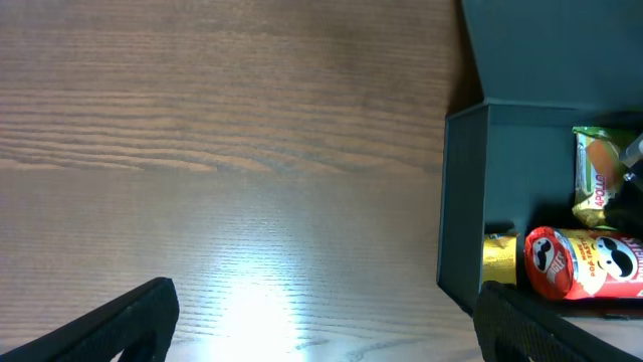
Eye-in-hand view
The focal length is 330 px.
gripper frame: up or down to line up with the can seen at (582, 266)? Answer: You'd move down.
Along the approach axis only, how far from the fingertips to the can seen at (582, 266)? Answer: Around 15.3 cm forward.
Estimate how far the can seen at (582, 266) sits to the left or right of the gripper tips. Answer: Looks like 22.9 cm to the right.
